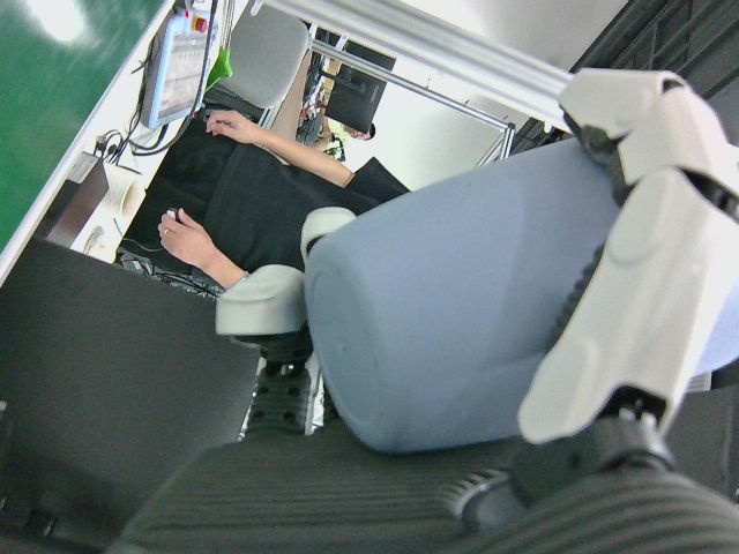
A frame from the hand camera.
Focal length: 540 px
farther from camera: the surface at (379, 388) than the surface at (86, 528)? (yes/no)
no
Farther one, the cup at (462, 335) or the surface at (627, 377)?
the cup at (462, 335)
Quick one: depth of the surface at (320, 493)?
8.4 cm
